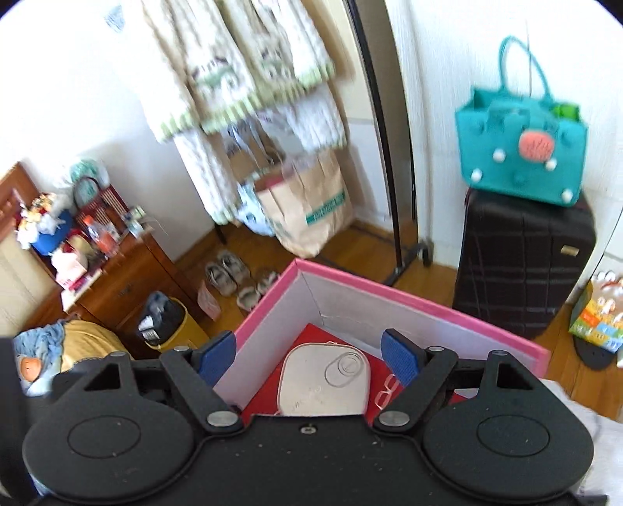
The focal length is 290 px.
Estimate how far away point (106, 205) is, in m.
0.930
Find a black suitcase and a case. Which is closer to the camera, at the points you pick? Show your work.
Black suitcase: at (521, 264), depth ~ 57.5 cm
Case: at (325, 383), depth ~ 22.3 cm
Depths: 22.3 < 57.5
Closer: case
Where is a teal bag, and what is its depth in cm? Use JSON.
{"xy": [521, 146], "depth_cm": 41.5}
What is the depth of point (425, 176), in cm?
85.6
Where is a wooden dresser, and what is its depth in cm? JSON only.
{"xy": [117, 280], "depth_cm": 90.4}
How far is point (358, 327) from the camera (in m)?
0.258
